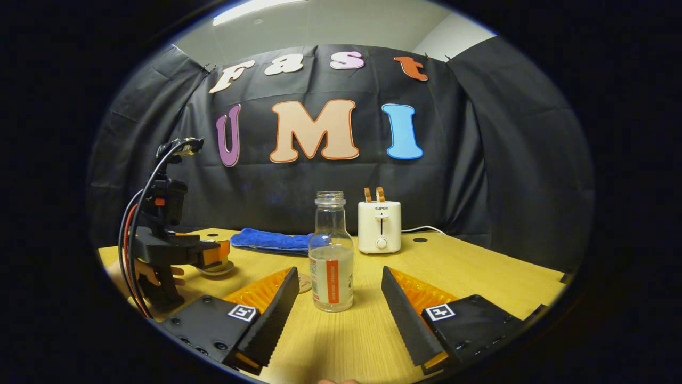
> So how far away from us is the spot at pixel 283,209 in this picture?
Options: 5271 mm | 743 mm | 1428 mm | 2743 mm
743 mm
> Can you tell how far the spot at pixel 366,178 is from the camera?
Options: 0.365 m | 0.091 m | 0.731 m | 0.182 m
0.731 m
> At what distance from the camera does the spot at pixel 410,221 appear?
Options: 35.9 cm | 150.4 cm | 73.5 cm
73.5 cm
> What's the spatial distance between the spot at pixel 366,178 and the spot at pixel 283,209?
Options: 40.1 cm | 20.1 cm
40.1 cm
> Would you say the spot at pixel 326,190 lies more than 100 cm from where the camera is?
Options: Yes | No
No
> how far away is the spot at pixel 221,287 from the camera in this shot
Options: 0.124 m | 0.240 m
0.240 m
